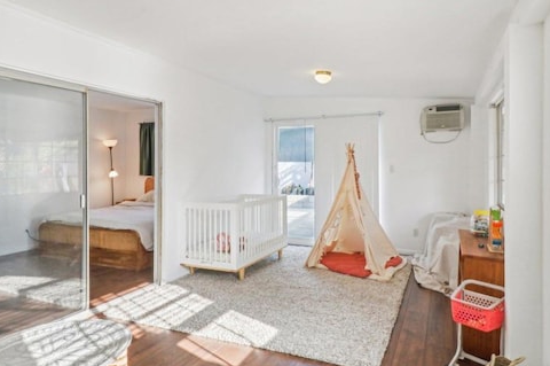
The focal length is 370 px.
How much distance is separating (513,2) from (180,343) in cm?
311

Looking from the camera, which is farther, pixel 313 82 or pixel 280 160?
pixel 280 160

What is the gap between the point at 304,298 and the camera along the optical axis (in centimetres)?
360

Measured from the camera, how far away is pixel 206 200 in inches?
188

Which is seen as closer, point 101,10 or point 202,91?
point 101,10

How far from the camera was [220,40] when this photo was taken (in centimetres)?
317

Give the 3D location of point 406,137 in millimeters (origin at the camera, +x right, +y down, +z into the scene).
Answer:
(1925, -674, 5347)

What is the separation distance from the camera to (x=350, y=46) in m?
3.07

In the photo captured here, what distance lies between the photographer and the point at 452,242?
3929 millimetres

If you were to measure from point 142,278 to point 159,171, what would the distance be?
1267mm

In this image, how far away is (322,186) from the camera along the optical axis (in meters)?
5.86

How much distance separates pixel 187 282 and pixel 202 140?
171cm

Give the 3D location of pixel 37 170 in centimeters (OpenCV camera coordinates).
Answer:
(-184, -10, 296)

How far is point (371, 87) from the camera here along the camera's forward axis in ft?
15.6

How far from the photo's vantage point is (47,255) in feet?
10.1

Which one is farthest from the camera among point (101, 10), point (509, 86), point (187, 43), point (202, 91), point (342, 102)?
point (342, 102)

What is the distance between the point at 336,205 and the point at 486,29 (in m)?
2.67

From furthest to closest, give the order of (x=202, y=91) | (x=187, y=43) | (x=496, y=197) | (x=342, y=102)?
(x=342, y=102), (x=202, y=91), (x=496, y=197), (x=187, y=43)

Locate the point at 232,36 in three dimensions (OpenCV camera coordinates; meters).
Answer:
(-0.35, -1.21, 3.03)

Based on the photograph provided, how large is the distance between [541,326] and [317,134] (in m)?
4.23

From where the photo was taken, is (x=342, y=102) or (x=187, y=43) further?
(x=342, y=102)

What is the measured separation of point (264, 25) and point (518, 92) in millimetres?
1745

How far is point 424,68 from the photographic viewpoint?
360 cm
